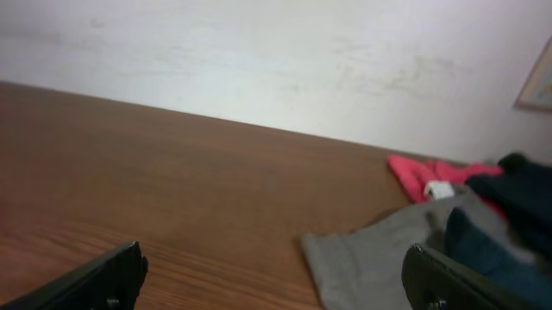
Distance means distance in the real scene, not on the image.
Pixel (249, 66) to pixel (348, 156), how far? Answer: ~28 centimeters.
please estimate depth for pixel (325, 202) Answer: ~42 centimeters.
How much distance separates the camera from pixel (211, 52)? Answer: ~59 centimeters.
